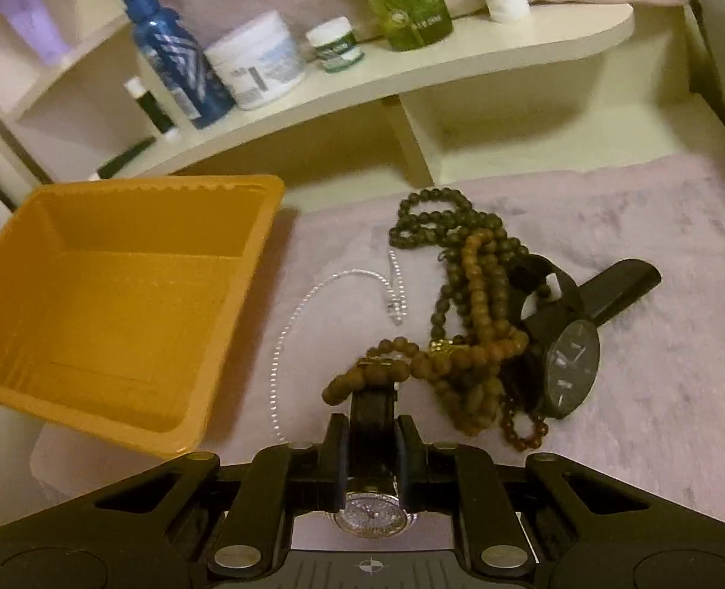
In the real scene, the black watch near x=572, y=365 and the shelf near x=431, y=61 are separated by 7 in, point to point.
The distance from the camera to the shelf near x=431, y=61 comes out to 10 in.
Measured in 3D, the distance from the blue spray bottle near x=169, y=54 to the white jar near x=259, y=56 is 3 in.
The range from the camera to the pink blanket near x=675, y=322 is 7 in.
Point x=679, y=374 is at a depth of 7 in.
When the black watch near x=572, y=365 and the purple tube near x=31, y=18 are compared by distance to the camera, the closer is the black watch.
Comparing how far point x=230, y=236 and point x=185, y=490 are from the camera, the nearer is point x=185, y=490.
